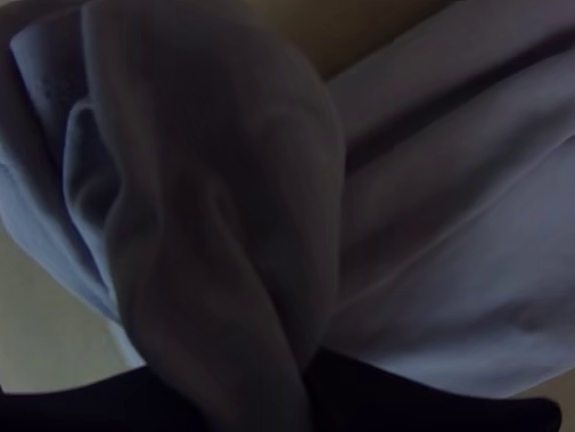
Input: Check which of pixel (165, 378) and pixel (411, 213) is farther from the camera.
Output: pixel (411, 213)
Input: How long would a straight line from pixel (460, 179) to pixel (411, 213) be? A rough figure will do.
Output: about 3 centimetres
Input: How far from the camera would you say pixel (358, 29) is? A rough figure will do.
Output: about 20 centimetres
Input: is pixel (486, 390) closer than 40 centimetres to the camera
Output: yes
